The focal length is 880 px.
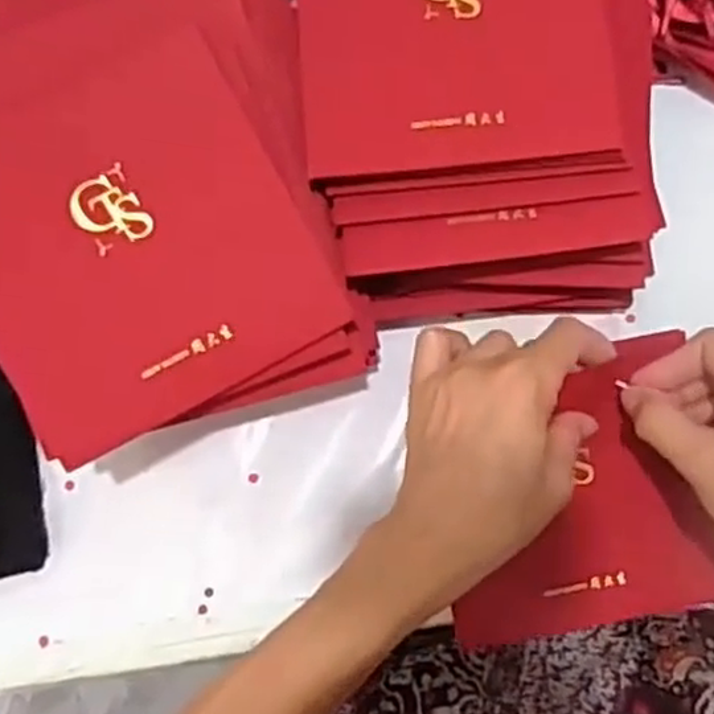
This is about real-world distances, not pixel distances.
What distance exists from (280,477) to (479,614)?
0.126 meters

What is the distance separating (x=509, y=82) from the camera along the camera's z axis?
1.298 ft

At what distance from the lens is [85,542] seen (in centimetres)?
48.4

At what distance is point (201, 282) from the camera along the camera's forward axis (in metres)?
0.394

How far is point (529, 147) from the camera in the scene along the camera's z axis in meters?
0.392

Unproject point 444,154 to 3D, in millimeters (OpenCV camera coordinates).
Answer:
(41, -91, 396)

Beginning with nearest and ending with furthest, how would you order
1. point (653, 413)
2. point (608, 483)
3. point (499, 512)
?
1. point (499, 512)
2. point (653, 413)
3. point (608, 483)

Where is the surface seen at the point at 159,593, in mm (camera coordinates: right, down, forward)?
(-99, 121, 470)

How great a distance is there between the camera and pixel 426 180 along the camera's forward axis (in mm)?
403

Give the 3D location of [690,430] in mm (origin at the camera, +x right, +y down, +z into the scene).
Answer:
(148, 32, 373)

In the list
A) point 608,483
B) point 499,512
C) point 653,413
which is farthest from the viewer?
point 608,483

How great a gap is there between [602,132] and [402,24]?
0.105 meters

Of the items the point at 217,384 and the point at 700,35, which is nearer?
the point at 217,384

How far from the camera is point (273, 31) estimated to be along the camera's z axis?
0.405 metres

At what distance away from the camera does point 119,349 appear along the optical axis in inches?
15.45

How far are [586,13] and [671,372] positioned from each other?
0.170 meters

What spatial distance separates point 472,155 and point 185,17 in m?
0.136

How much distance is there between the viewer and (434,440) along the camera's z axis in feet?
1.198

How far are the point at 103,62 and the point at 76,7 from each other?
2.8cm

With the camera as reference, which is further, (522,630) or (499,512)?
(522,630)

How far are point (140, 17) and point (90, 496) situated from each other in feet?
0.793

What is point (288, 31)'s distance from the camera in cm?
41.2
